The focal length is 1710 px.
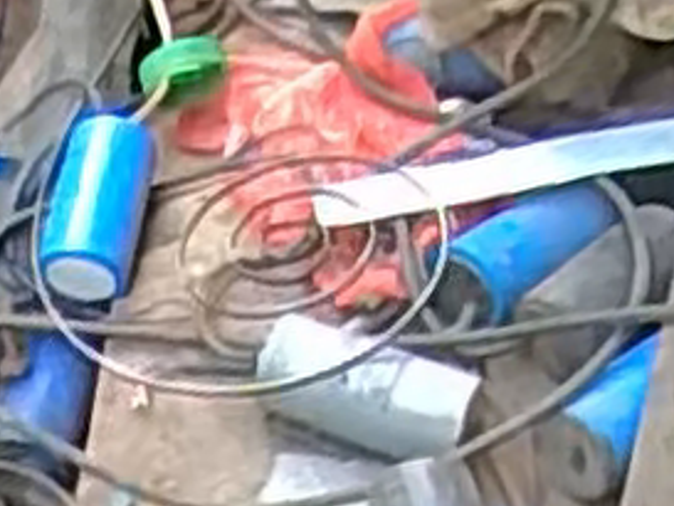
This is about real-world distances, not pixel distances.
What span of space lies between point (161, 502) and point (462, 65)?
0.329 m

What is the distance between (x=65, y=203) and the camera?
98.6cm

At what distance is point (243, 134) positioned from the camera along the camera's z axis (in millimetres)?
1041

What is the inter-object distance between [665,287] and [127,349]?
281 millimetres

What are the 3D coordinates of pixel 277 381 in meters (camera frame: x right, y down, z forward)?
(-0.030, 0.064, 0.857)

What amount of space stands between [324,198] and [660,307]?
0.642ft

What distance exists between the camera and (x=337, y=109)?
41.07 inches

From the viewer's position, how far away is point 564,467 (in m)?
0.832

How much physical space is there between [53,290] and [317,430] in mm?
202

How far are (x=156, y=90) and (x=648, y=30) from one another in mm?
296

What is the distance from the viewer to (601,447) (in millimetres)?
829

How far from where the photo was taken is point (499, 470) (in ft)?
2.749

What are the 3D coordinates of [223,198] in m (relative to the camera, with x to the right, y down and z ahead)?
(-0.065, -0.031, 0.982)

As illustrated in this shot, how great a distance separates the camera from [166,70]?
104.4 centimetres

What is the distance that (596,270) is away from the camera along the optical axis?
2.950 feet

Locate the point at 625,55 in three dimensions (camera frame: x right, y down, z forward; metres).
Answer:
(0.166, -0.114, 1.005)

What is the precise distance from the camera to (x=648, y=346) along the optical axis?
0.839 metres
